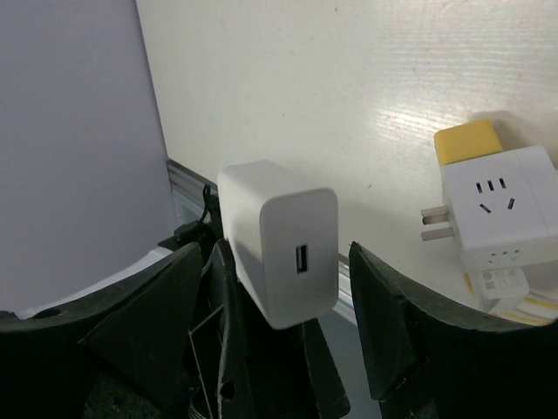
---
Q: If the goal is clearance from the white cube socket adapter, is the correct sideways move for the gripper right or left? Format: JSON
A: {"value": "left"}
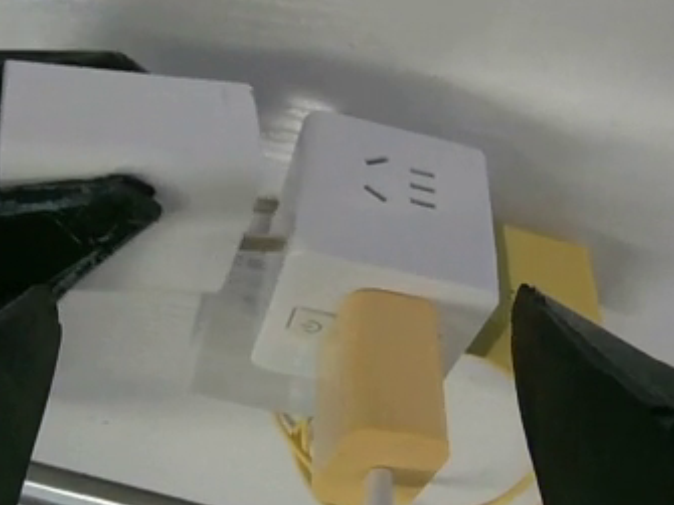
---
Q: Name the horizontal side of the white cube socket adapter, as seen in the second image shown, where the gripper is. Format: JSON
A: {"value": "right"}
